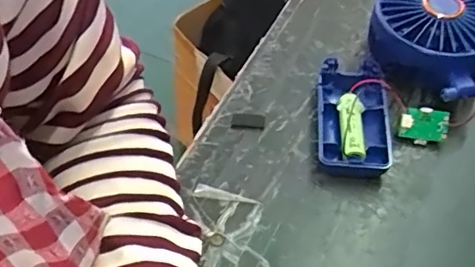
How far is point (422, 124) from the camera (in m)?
0.351
